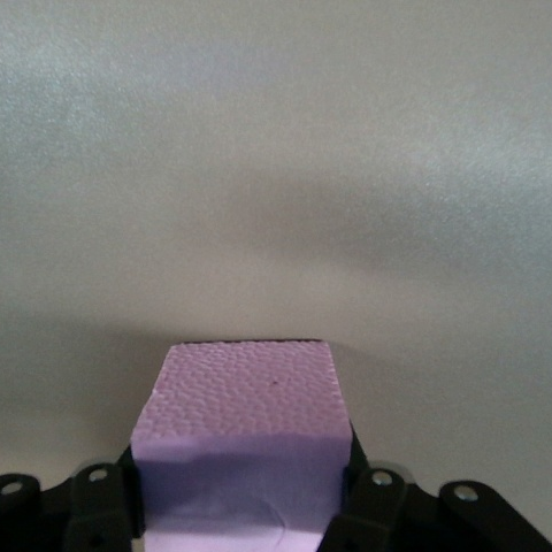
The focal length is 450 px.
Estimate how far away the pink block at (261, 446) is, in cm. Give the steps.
Physical size ≈ 5.7 cm
Edges: (131, 446), (350, 446)
Size in pixels = 350 - 131 = 219 px
Depth = focal length * physical size / size in pixels = 450 * 5.7 / 219 = 11.7 cm
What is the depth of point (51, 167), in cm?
15.3
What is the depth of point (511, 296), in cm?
17.1
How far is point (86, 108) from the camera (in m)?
0.148
